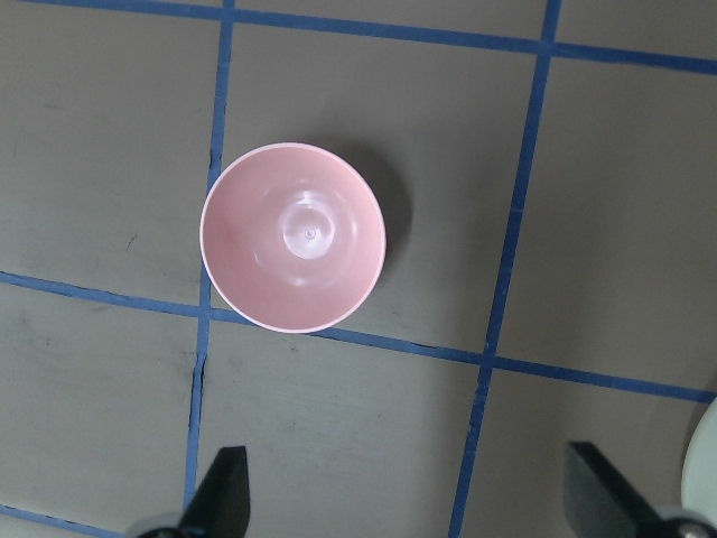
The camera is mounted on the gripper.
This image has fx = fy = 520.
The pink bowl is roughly 134 mm across.
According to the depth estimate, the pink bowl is 415 mm from the camera.
